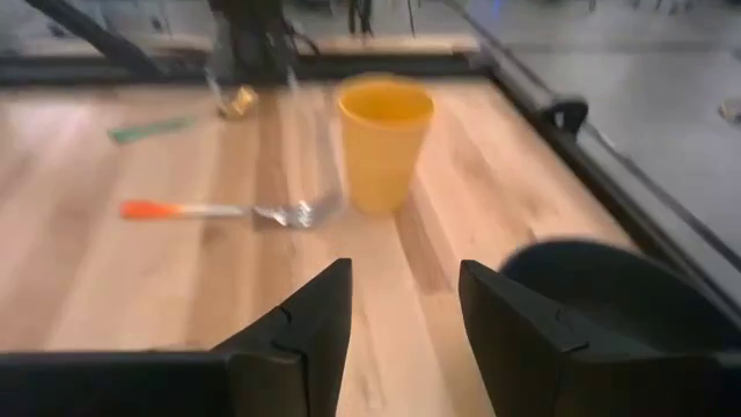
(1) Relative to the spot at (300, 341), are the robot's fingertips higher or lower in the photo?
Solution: higher
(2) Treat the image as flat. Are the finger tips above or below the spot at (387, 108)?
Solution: below
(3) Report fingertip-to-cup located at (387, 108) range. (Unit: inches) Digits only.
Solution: 10.0
